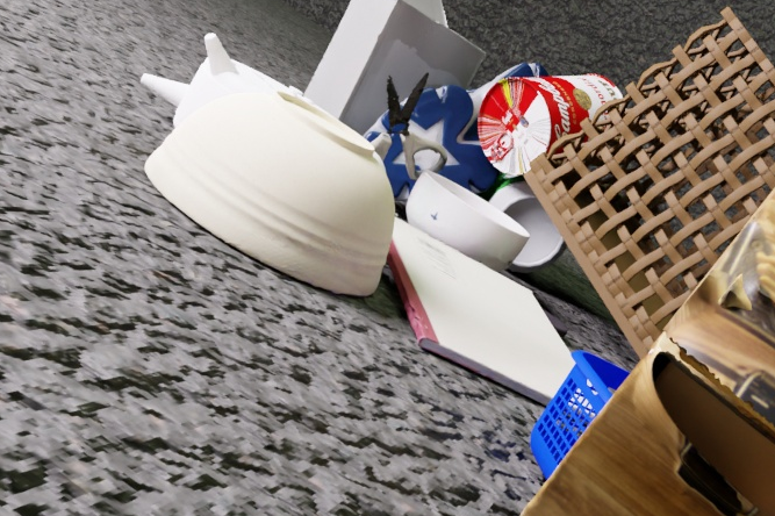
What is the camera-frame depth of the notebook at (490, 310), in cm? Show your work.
Opposite edges: (388, 264), (571, 364)
Real size across the line of sight ≈ 14.0 cm
Size in pixels = √((571 − 388)² + (364 − 264)²) = 209 px
Focal length ≈ 1070 px
Depth = focal length × real size / size in pixels = 1070 × 14.0 / 209 = 71.7 cm
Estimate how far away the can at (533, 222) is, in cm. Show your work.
Opposite edges: (509, 181), (538, 267)
Real size across the line of sight ≈ 8.9 cm
Size in pixels = √((538 − 509)² + (267 − 181)²) = 91 px
Depth = focal length × real size / size in pixels = 1070 × 8.9 / 91 = 104.6 cm
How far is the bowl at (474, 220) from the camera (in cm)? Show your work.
Opposite edges: (410, 191), (520, 251)
Real size across the line of sight ≈ 10.4 cm
Size in pixels = √((520 − 410)² + (251 − 191)²) = 125 px
Depth = focal length × real size / size in pixels = 1070 × 10.4 / 125 = 89.0 cm
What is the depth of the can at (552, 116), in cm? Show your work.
Opposite edges: (491, 164), (603, 76)
Real size across the line of sight ≈ 13.1 cm
Size in pixels = √((603 − 491)² + (164 − 76)²) = 142 px
Depth = focal length × real size / size in pixels = 1070 × 13.1 / 142 = 98.7 cm
